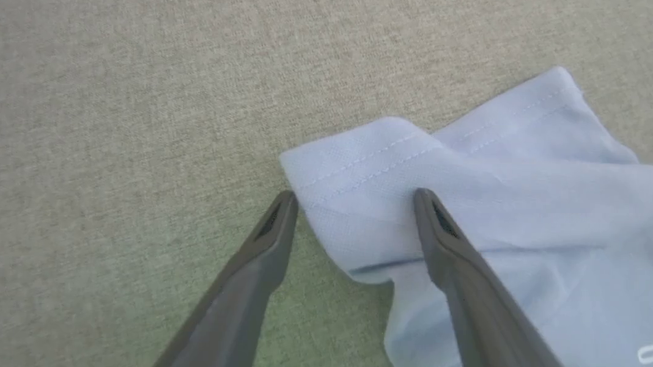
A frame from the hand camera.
the point at (171, 63) camera distance (centimetres)	12.0
measured distance the point at (132, 290) to the point at (409, 33) (centimetres)	14.6
depth at the point at (35, 278) (centimetres)	10.4
depth reading for the point at (132, 290) (centimetres)	10.4
farthest of the point at (474, 38) and the point at (74, 313)	point at (474, 38)
the point at (261, 228) observed depth (centimetres)	9.0
depth at the point at (409, 33) (centimetres)	12.5
